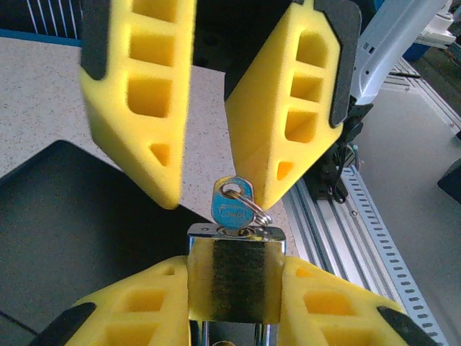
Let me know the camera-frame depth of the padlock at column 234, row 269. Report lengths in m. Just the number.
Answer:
0.080
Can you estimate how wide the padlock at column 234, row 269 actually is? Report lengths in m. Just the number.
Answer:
0.027
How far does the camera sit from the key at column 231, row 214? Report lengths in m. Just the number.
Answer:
0.083
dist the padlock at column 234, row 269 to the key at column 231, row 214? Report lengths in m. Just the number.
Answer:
0.016
